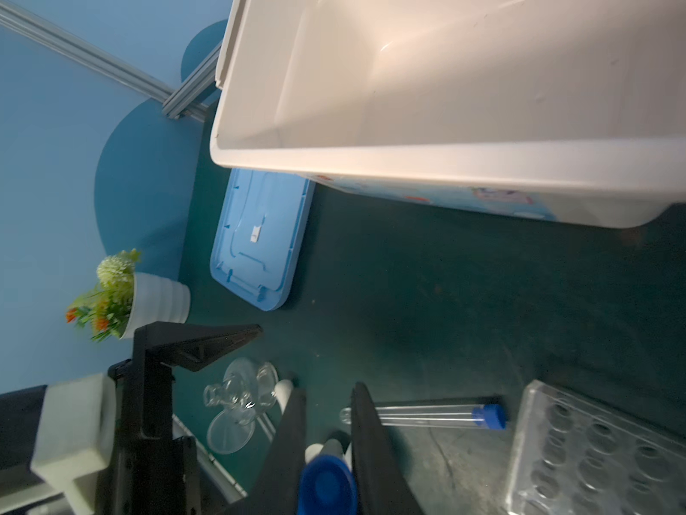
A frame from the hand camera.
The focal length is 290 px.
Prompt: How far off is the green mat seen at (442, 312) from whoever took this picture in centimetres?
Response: around 27.8cm

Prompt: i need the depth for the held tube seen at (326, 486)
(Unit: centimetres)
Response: around 7.5cm

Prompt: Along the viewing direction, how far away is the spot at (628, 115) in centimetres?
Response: around 20.8cm

